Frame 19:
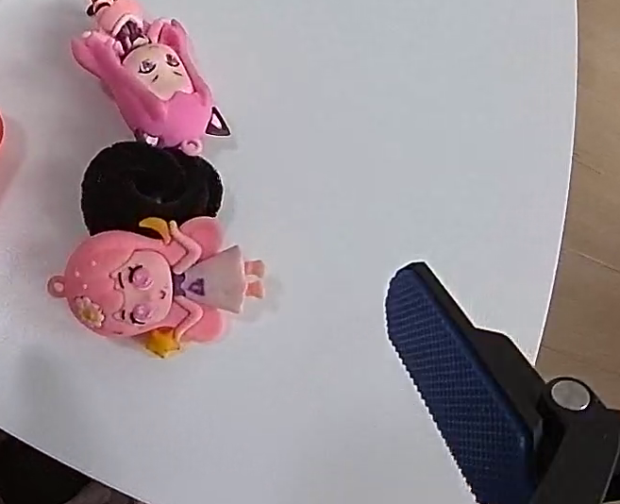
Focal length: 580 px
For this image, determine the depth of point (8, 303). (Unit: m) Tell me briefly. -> Point (8, 303) appears at a camera distance of 0.14m.
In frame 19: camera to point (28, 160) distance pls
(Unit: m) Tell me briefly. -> The distance from the camera to point (28, 160) is 0.15m.
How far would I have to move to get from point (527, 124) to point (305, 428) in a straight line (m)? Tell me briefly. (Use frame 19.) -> The Euclidean distance from point (527, 124) to point (305, 428) measures 0.12m.
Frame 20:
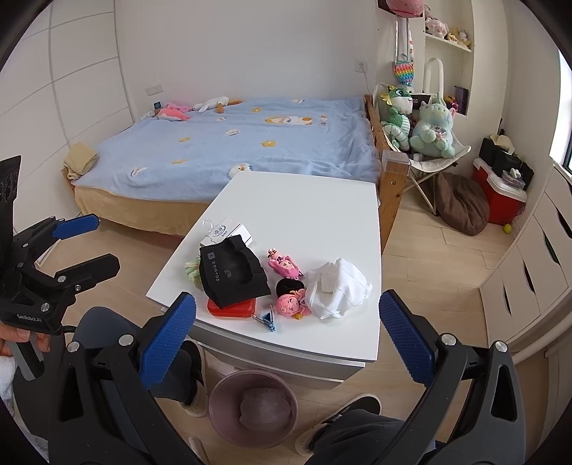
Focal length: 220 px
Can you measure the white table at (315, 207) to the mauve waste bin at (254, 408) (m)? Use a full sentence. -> Measured in 3D, the distance from the white table at (315, 207) to the mauve waste bin at (254, 408) is 0.59m.
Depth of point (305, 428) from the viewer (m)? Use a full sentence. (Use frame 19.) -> Relative to the camera, point (305, 428) sits at a depth of 0.15m.
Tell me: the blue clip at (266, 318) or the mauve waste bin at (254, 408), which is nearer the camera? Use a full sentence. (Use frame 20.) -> Measured from the camera, the closer of the blue clip at (266, 318) and the mauve waste bin at (254, 408) is the blue clip.
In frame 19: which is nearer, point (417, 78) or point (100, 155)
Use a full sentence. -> Out of point (417, 78) and point (100, 155), closest to the camera is point (100, 155).
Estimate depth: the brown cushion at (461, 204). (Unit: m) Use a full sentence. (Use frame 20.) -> The distance between the lens and the brown cushion at (461, 204) is 1.00m.
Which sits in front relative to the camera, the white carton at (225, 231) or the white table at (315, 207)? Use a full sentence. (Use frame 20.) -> When the white carton at (225, 231) and the white table at (315, 207) are compared by distance to the camera, the closer is the white carton.
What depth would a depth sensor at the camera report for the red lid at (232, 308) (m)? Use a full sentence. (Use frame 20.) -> The red lid at (232, 308) appears at a camera distance of 0.26m.
